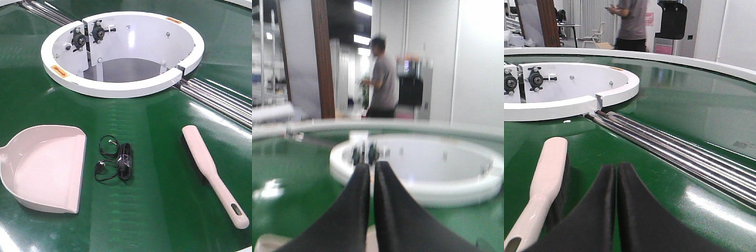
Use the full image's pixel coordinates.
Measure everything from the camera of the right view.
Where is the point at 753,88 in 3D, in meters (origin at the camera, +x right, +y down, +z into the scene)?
(0.463, -0.140, 1.008)

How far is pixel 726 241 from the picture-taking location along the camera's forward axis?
32.3 centimetres

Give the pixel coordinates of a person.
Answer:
[631,23]

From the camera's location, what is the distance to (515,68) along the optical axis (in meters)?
1.01

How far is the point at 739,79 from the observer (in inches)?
44.99

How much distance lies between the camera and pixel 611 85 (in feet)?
3.50

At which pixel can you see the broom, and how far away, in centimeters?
[543,189], 29.6 centimeters

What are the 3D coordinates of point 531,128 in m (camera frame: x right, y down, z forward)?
(-0.224, 0.006, 0.579)

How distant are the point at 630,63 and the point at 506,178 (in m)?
1.13

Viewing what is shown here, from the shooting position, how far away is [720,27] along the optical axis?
11.051 feet

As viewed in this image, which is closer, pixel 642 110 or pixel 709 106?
pixel 642 110

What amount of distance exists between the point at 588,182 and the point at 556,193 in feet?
0.37

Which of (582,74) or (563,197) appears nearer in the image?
(563,197)

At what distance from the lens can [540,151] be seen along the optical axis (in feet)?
1.60

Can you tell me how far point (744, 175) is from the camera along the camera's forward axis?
459 mm

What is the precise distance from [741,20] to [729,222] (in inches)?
133.31

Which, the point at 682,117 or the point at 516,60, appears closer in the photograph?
the point at 682,117

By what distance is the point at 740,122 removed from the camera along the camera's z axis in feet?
2.25

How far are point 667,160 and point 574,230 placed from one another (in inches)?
16.92
